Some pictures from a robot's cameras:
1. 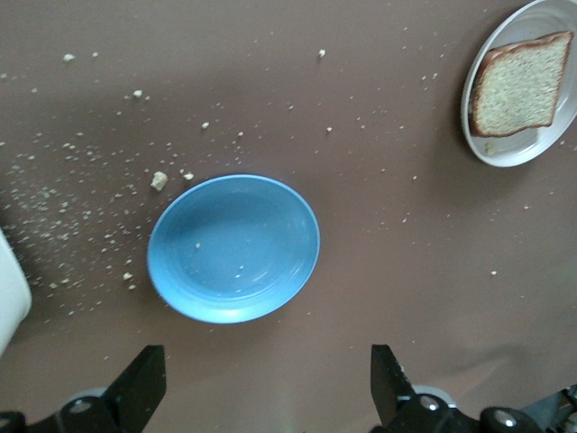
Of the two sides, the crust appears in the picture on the right.
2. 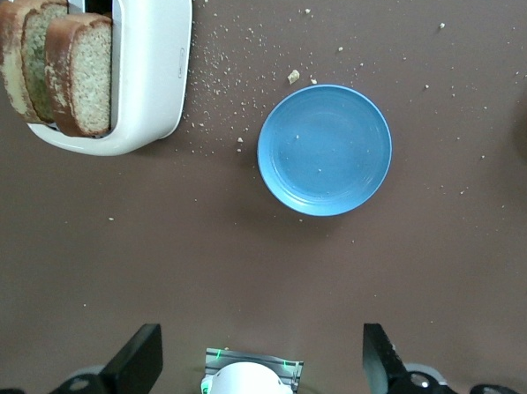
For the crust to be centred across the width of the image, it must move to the right.
